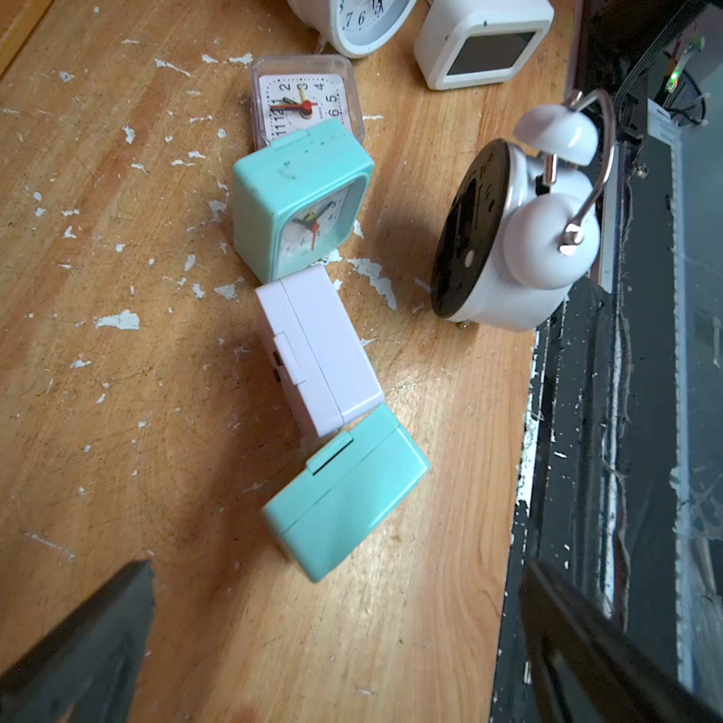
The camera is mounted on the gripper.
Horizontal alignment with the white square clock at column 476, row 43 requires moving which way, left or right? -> right
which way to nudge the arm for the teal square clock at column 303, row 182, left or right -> left
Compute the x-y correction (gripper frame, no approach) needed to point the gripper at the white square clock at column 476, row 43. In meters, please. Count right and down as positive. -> (0.097, -0.137)
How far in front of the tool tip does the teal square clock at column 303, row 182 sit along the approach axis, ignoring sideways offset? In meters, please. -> 0.124
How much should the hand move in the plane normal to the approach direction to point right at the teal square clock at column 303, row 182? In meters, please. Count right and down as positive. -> (-0.012, -0.070)
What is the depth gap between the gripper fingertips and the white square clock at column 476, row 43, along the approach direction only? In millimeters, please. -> 268
